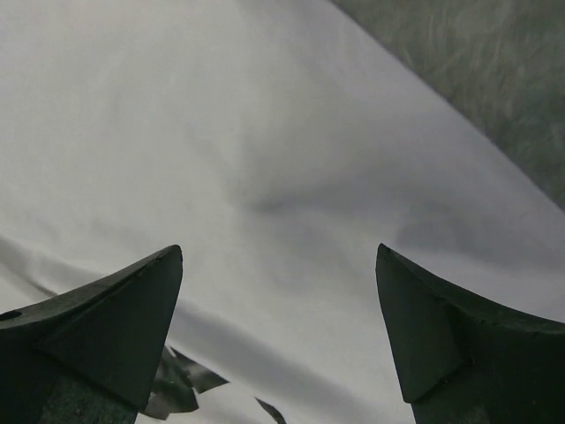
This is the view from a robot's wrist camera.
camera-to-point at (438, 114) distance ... 14.2 centimetres.
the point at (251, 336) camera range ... 20.9 centimetres.
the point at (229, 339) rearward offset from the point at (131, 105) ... 3.4 centimetres.
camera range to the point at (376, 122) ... 15.0 centimetres.
